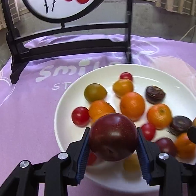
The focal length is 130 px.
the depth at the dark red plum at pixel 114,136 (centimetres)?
approx. 9 cm
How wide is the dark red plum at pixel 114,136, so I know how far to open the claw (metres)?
approx. 0.04 m
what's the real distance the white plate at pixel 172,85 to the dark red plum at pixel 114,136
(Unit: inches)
approx. 9 in
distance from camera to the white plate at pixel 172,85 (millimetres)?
approx. 262 mm
